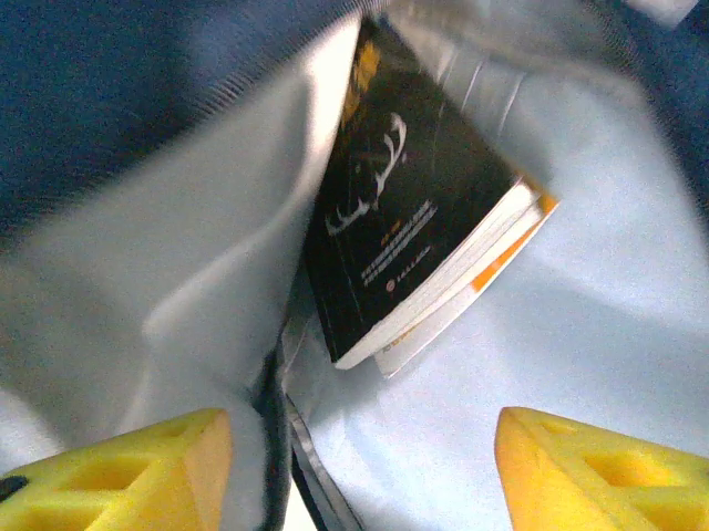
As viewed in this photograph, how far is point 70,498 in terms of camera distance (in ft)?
0.194

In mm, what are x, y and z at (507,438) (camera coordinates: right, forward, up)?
(31, 87, -34)

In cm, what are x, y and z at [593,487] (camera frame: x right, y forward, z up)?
(3.3, 6.0, -3.0)

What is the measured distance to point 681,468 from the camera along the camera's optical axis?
64 mm

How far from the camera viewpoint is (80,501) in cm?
5.9

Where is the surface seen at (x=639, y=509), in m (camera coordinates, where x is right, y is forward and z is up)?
(0.037, 0.056, -0.032)

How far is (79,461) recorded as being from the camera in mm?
69

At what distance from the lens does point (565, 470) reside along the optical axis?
65 millimetres

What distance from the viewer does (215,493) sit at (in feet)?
0.281

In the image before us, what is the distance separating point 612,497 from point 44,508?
7.6 centimetres

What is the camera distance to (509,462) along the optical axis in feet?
0.284

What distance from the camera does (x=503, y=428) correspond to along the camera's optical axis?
0.089 m

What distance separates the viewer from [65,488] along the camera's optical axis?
0.206 ft
